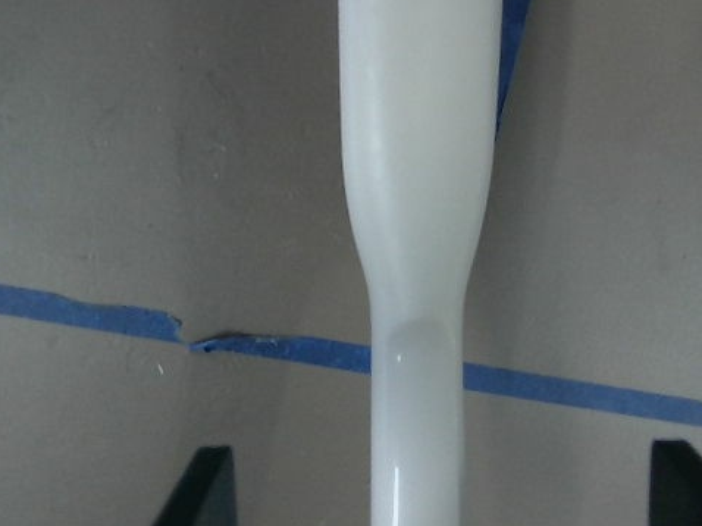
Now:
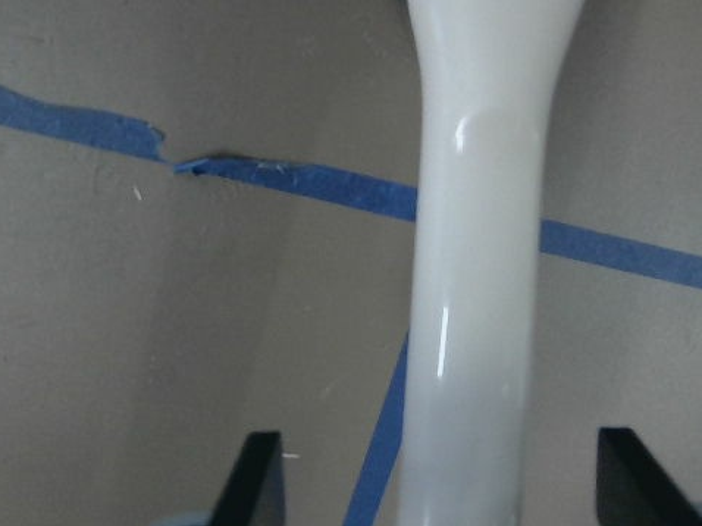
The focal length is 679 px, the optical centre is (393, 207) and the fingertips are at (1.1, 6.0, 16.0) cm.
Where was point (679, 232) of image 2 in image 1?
[609, 371]
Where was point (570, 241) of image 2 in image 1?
[518, 384]
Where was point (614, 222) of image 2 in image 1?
[553, 366]
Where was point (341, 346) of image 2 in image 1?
[332, 483]
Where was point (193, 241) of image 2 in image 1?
[206, 404]
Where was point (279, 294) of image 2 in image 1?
[278, 443]
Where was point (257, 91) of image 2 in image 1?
[253, 283]
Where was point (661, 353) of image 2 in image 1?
[608, 472]
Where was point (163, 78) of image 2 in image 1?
[180, 279]
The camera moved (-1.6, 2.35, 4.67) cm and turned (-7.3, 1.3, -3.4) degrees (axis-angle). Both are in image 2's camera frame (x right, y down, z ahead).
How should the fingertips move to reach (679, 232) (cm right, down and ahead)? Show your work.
In image 1: (609, 371)
Lens distortion: small
Corrected for the turn = (609, 371) rotated by (7.3, -1.3, 3.4) degrees = (580, 293)
Parallax in x = 580 - 679 = -99 px
Pixels from centre = 580 - 393 = 187 px
Depth = (focal length * move right - pixels from centre * move ahead) / parallax = (679 * (-1.6) - 187 * 4.67) / (-99) = (-1086.4 - 873.29) / (-99) = -1959.69 / (-99) = 19.8 cm
Right of the camera = (x - centre x) * depth / focal length = (679 - 393) * 19.8 / 679 = 8.3 cm
Down from the camera = (y - centre y) * depth / focal length = (232 - 207) * 19.8 / 679 = 0.7 cm
From the fingertips = (right, down, depth) - fingertips = (8.3, 0.7, 19.8) - (1.1, 6.0, 16.0) = (7.2, -5.3, 3.8) cm
Between the fingers? no
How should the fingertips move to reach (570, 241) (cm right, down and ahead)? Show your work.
In image 1: (518, 384)
Lens distortion: small
Corrected for the turn = (518, 384) rotated by (7.3, -1.3, 3.4) degrees = (491, 300)
Parallax in x = 491 - 570 = -79 px
Pixels from centre = 491 - 393 = 98 px
Depth = (focal length * move right - pixels from centre * move ahead) / parallax = (679 * (-1.6) - 98 * 4.67) / (-79) = (-1086.4 - 457.66) / (-79) = -1544.06 / (-79) = 19.5 cm
Right of the camera = (x - centre x) * depth / focal length = (570 - 393) * 19.5 / 679 = 5.1 cm
Down from the camera = (y - centre y) * depth / focal length = (241 - 207) * 19.5 / 679 = 1.0 cm
From the fingertips = (right, down, depth) - fingertips = (5.1, 1.0, 19.5) - (1.1, 6.0, 16.0) = (4.0, -5.0, 3.5) cm
Between the fingers? no
